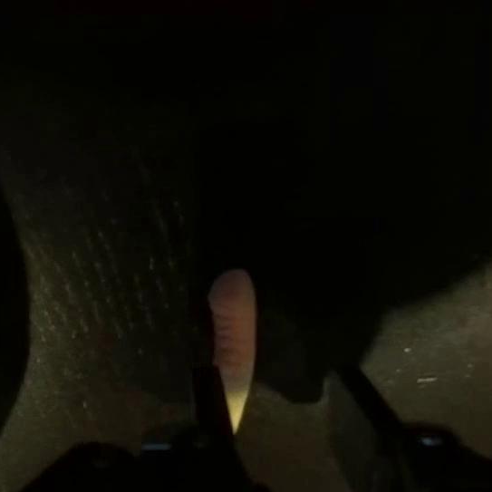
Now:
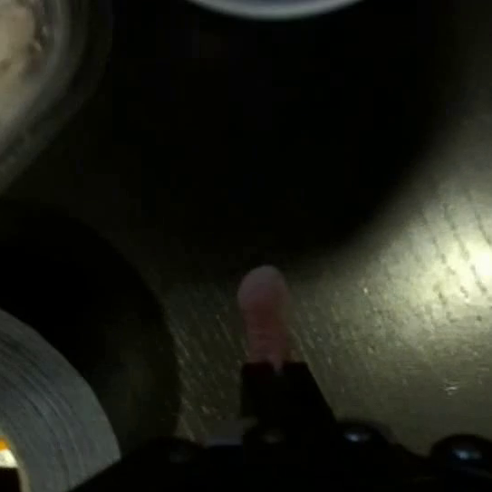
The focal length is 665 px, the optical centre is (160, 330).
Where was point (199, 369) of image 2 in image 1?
[63, 312]
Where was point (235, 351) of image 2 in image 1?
[120, 291]
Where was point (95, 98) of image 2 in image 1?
out of view
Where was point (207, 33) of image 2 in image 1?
out of view
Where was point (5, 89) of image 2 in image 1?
out of view
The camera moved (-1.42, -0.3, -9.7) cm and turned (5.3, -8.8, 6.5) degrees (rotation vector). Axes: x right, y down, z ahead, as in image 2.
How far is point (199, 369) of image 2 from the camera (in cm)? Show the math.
Match in image 1: (63, 312)
Lens distortion: small
With the camera's turn undone = (63, 312) rotated by (-5.3, 8.8, -6.5) degrees = (168, 379)
Shift in x = 168 - 199 = -31 px
Pixels from centre = 168 - 160 = 8 px
Depth = (focal length * move right - pixels from centre * move ahead) / shift = (665 * (-1.42) - 8 * (-9.7)) / (-31) = (-944.3 - (-77.6)) / (-31) = -866.7 / (-31) = 28.0 cm
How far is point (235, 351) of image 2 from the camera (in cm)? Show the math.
Match in image 1: (120, 291)
Lens distortion: small
With the camera's turn undone = (120, 291) rotated by (-5.3, 8.8, -6.5) degrees = (222, 352)
Shift in x = 222 - 235 = -13 px
Pixels from centre = 222 - 160 = 62 px
Depth = (focal length * move right - pixels from centre * move ahead) / shift = (665 * (-1.42) - 62 * (-9.7)) / (-13) = (-944.3 - (-601.4)) / (-13) = -342.9 / (-13) = 26.4 cm
